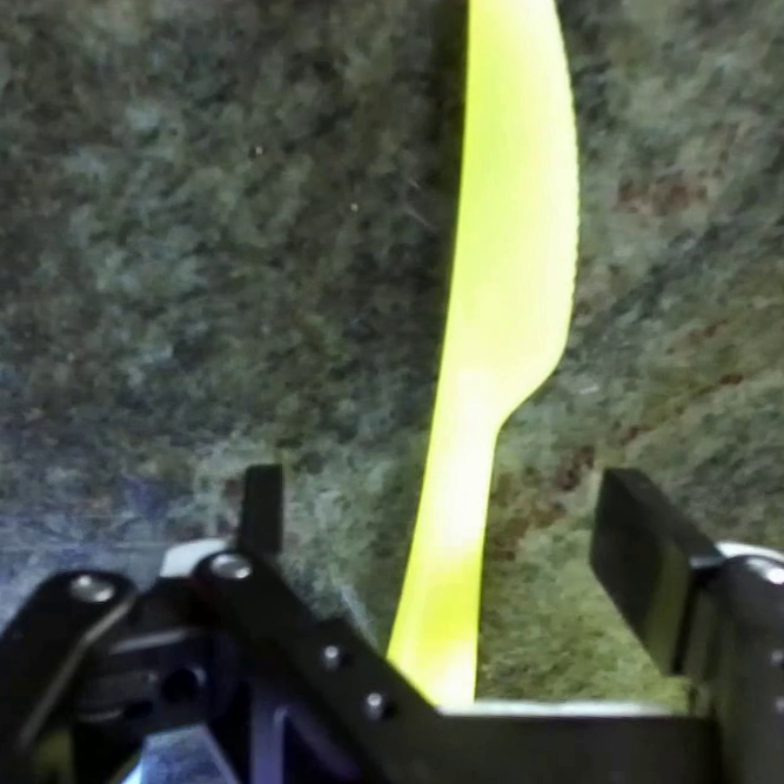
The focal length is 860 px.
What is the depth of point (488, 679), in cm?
19.3
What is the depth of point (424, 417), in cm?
16.9
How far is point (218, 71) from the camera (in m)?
0.144
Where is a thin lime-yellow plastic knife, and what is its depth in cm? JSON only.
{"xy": [516, 203], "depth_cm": 15.1}
